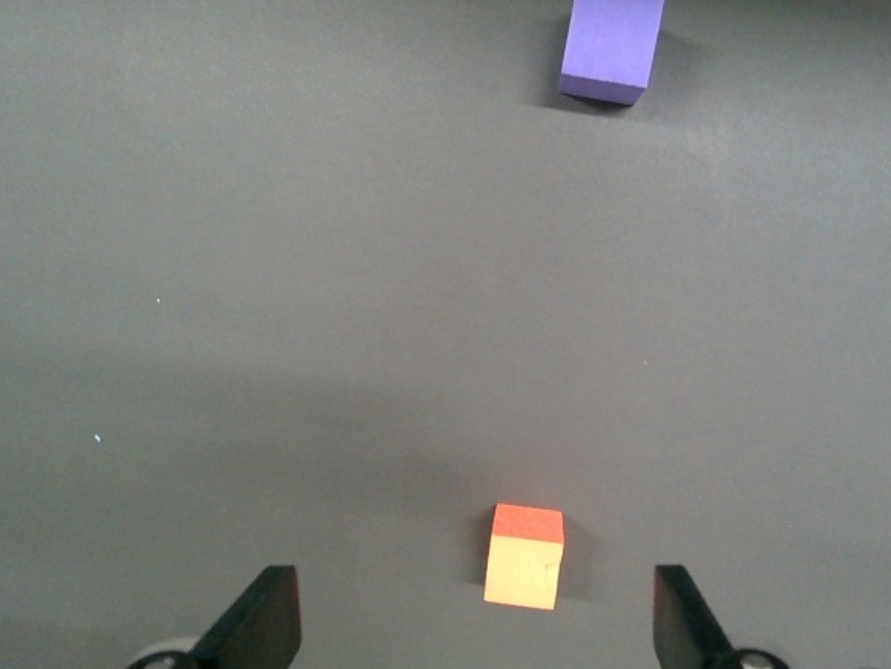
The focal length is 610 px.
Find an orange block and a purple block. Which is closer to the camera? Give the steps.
Orange block: at (526, 555), depth ~ 49.8 cm
Purple block: at (610, 47), depth ~ 41.2 cm
Depths: 41.2 < 49.8
Closer to the camera: purple block
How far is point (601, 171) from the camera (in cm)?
48.6
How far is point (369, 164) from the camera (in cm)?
49.5
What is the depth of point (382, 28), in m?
0.47
